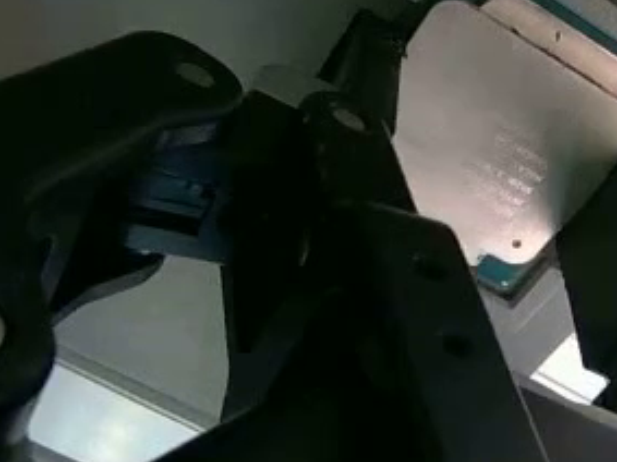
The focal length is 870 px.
Q1. Distance from camera to the spot at (77, 367) minus distance to the spot at (437, 11): what is it?
A. 0.09 m
B. 0.04 m
A1. A

Q2. Who's closer to the camera, the spot at (391, 360) or the cpu at pixel (509, 123)?
A. the cpu at pixel (509, 123)
B. the spot at (391, 360)
A2. B

Q3. Verify: the spot at (227, 51) has smaller depth from the camera than the spot at (83, 323).
A. No
B. Yes
A3. B

